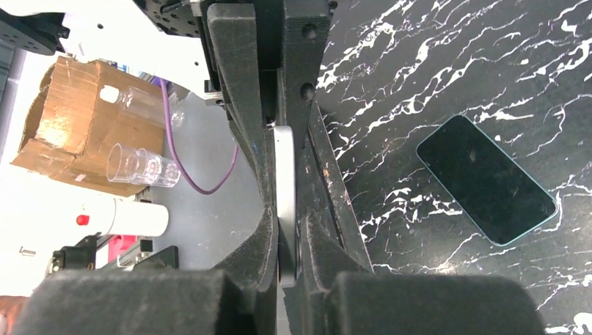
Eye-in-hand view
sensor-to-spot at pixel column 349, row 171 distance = 18.2 inches
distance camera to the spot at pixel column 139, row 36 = 15.9 inches
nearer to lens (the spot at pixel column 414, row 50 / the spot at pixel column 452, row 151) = The spot at pixel column 452, row 151
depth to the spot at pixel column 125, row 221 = 26.8 inches
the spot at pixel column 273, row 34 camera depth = 6.4 inches
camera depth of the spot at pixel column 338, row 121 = 19.6 inches
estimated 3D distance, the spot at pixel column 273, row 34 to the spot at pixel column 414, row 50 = 13.6 inches
